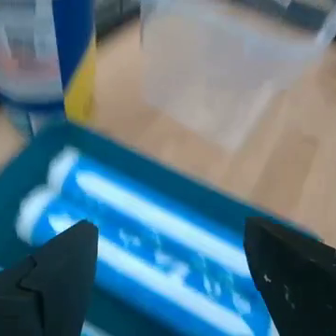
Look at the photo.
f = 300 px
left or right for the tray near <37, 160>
left
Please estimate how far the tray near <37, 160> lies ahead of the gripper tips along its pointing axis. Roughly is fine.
17 cm
